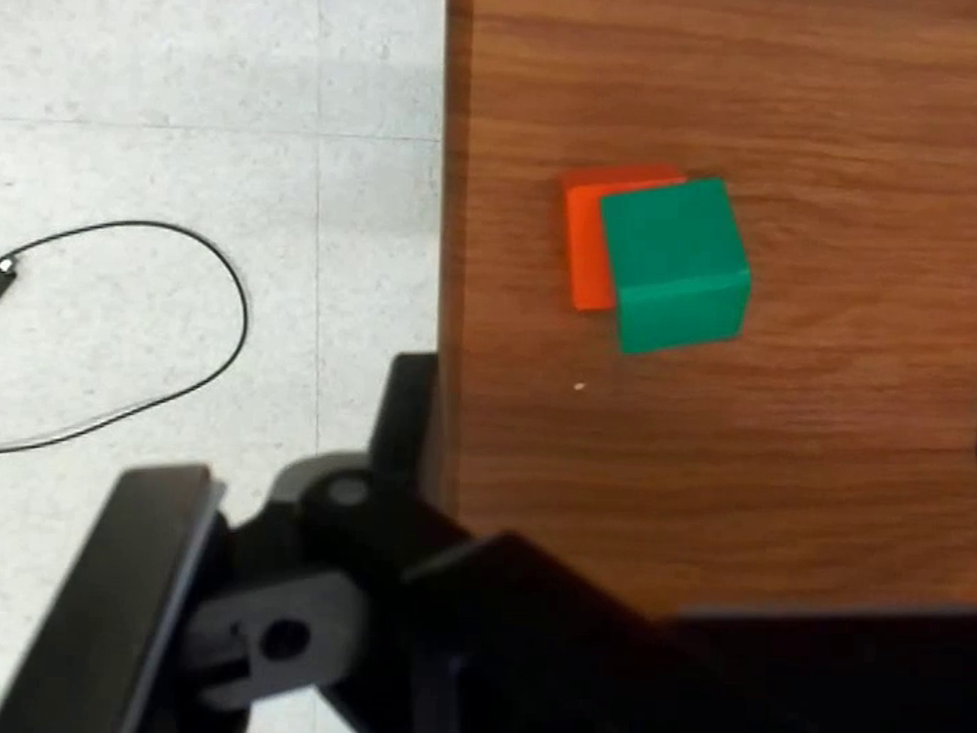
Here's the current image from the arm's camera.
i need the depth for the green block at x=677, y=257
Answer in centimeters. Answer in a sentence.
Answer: Measured from the camera, the green block at x=677, y=257 is 22.6 cm away.
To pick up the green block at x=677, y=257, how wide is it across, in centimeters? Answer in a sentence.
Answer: The real width of the green block at x=677, y=257 is roughly 3.0 cm.
